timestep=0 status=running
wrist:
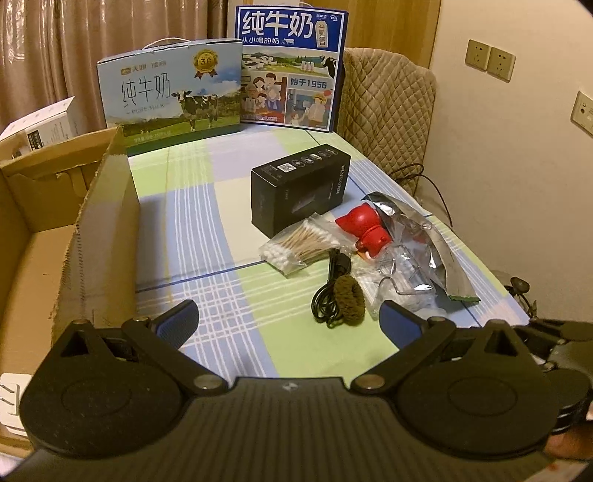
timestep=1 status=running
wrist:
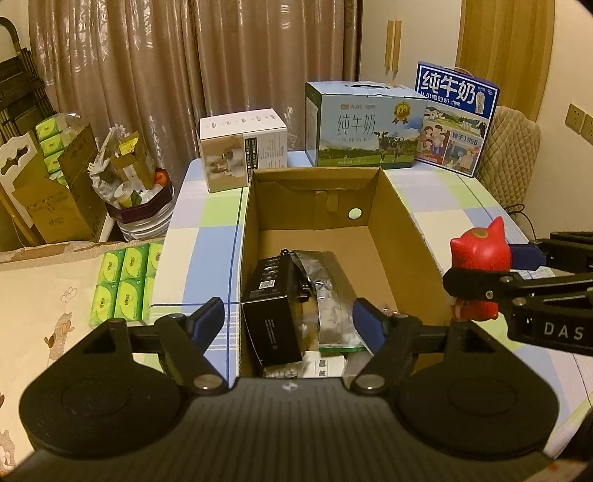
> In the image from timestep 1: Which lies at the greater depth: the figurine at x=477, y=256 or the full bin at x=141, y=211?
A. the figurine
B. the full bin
B
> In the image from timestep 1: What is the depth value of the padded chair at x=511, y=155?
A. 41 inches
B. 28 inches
B
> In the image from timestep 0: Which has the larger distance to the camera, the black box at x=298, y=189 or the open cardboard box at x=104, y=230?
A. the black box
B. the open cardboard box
A
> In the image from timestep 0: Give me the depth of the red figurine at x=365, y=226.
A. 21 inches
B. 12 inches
B
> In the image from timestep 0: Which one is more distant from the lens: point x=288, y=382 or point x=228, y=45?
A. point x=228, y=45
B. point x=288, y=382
A
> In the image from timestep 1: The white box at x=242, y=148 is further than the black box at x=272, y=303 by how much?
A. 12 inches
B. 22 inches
A
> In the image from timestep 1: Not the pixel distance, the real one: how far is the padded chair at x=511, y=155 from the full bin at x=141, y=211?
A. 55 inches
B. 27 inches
A
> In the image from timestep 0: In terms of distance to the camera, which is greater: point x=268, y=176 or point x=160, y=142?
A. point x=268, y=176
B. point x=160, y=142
B
